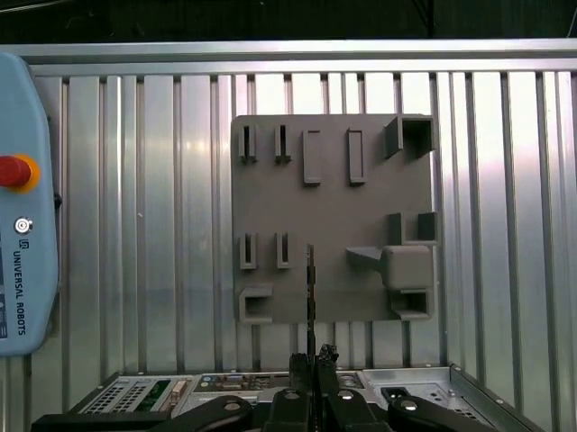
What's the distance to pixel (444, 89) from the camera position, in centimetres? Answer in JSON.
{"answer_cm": 38.6}
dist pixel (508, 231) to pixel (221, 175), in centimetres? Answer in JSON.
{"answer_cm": 31.3}
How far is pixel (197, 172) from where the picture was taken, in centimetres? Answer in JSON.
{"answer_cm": 37.6}
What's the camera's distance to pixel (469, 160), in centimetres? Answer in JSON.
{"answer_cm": 38.3}
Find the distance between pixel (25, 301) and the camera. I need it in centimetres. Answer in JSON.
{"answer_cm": 33.3}
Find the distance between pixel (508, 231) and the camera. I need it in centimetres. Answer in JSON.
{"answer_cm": 38.0}
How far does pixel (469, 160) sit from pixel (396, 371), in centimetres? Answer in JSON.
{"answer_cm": 23.6}
